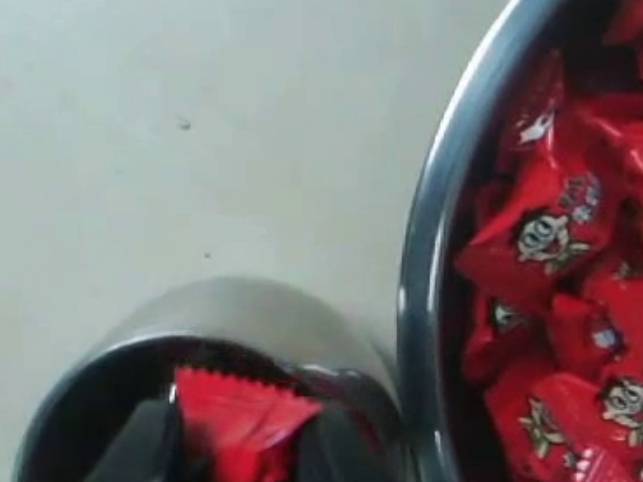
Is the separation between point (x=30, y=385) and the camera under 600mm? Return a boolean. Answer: True
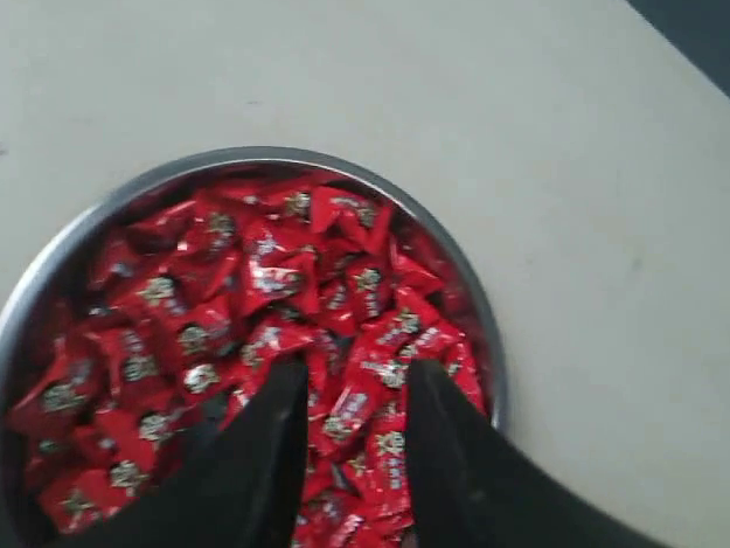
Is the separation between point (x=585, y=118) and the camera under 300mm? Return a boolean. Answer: False
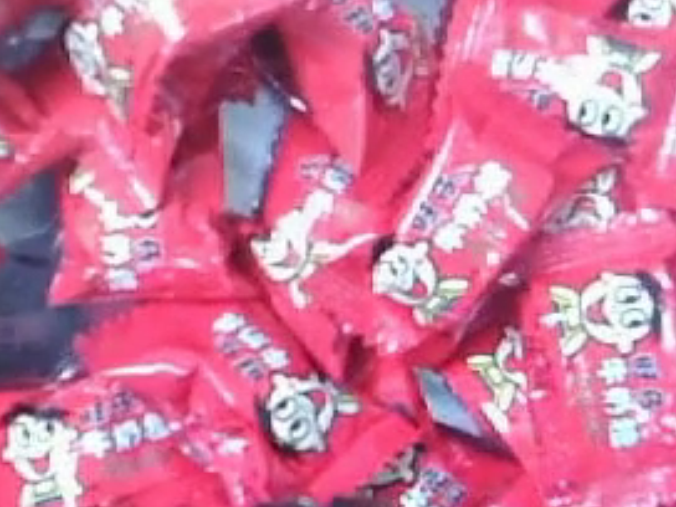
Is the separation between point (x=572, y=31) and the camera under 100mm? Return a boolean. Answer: False
